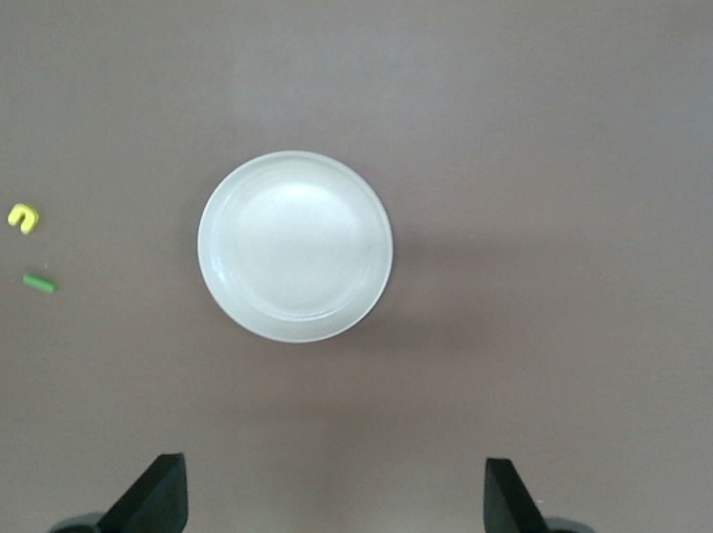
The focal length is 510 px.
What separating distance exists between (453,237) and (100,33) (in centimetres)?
40.1

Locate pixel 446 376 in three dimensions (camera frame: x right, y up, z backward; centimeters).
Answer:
(10.3, -12.6, -57.1)

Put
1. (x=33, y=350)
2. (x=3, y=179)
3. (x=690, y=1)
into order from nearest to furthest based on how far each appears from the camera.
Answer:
(x=690, y=1) → (x=3, y=179) → (x=33, y=350)

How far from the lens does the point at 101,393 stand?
23.12 inches

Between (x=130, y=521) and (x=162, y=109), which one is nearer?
(x=130, y=521)

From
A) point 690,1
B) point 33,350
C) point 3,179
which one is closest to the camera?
point 690,1

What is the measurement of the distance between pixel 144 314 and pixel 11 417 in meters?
0.21

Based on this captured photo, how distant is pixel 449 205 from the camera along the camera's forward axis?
1.737 feet

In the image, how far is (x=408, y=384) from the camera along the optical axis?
575 millimetres

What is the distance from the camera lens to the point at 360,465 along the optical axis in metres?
0.60

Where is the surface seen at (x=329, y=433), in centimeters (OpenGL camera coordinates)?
(-3.2, -19.7, -59.1)

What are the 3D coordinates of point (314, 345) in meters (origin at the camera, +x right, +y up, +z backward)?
(-0.047, -0.089, -0.568)

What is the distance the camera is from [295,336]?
21.44 inches

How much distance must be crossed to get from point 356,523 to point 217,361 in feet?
0.88

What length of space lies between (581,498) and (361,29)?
59.2 centimetres

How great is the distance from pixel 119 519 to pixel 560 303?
1.696 feet

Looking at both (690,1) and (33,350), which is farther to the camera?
(33,350)

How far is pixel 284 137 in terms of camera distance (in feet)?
1.70

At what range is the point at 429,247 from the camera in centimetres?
54.0

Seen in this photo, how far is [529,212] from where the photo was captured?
0.53 m

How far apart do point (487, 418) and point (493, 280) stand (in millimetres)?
167

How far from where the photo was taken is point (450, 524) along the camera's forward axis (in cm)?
61.7

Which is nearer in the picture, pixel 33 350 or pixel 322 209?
pixel 322 209
